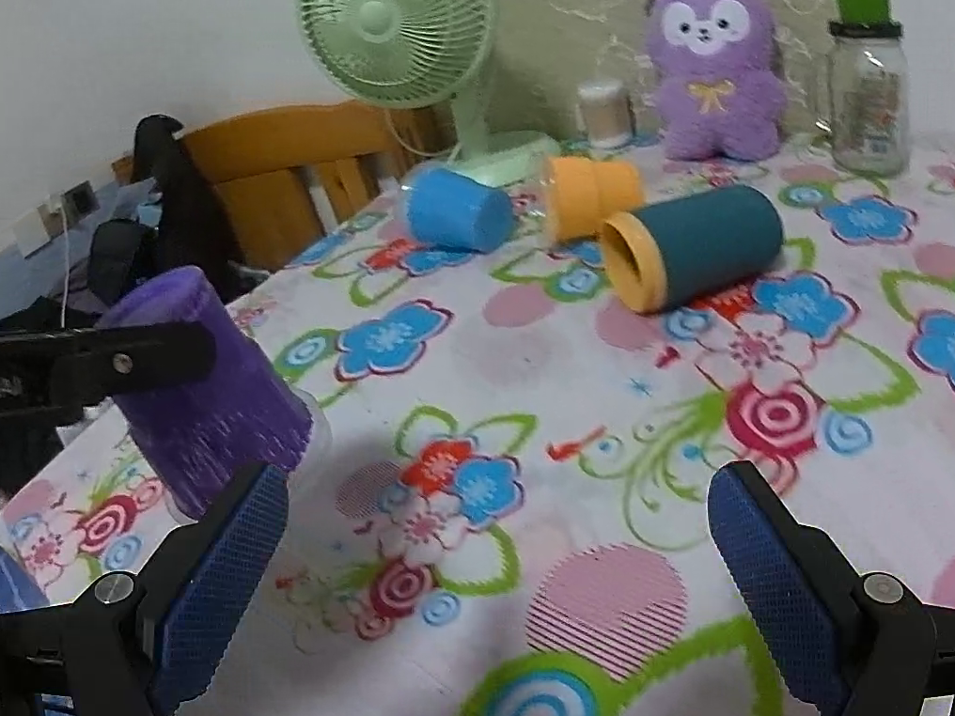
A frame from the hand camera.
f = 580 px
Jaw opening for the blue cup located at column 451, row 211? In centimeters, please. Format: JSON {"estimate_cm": 6}
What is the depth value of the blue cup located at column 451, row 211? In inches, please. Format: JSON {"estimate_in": 18}
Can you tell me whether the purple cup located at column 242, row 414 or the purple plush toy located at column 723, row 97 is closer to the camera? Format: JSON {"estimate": "purple cup"}
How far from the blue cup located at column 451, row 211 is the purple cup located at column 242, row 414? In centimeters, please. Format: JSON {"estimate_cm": 31}
